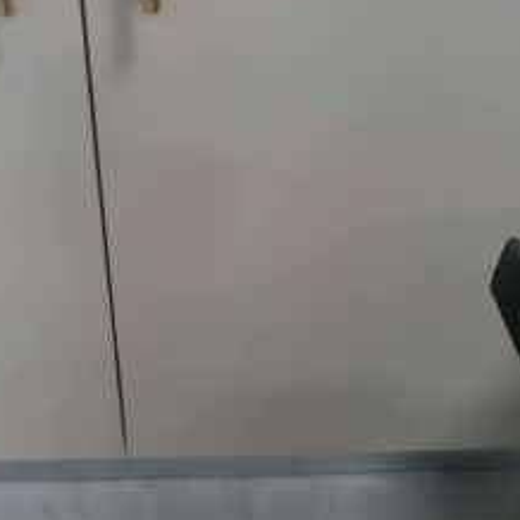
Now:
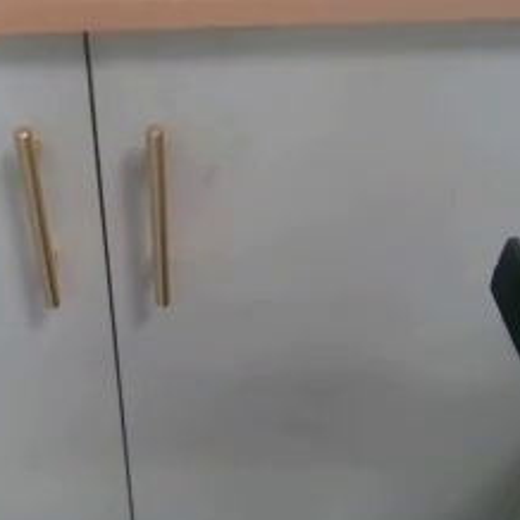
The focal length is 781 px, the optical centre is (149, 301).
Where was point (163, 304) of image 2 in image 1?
[152, 22]
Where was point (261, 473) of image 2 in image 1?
[276, 312]
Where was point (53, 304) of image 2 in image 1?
[7, 17]
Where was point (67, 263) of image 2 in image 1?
out of view
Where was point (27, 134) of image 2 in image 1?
out of view
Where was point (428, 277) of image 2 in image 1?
out of view
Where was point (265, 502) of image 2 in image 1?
[281, 356]
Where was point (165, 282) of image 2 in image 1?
out of view
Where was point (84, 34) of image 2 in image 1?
out of view
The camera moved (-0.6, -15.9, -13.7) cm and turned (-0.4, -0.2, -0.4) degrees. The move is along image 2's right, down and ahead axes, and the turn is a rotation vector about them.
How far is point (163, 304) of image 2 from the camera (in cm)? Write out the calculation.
Match in image 1: (152, 22)
Lens distortion: small
Corrected for the turn = (152, 22) rotated by (0.4, 0.2, 0.4) degrees = (157, 16)
Parallax in y = 16 - 304 = -288 px
Pixels from centre = 16 - 301 = -285 px
Depth = (focal length * move down - pixels from centre * move ahead) / parallax = (781 * (-15.9) - (-285) * (-13.7)) / (-288) = (-12417.9 - 3904.5) / (-288) = -16322.4 / (-288) = 56.7 cm
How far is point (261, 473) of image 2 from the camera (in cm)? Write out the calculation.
Match in image 1: (276, 312)
Lens distortion: small
Corrected for the turn = (276, 312) rotated by (0.4, 0.2, 0.4) degrees = (279, 307)
Parallax in y = 307 - 473 = -166 px
Pixels from centre = 307 - 301 = 6 px
Depth = (focal length * move down - pixels from centre * move ahead) / parallax = (781 * (-15.9) - 6 * (-13.7)) / (-166) = (-12417.9 - (-82.2)) / (-166) = -12335.7 / (-166) = 74.3 cm
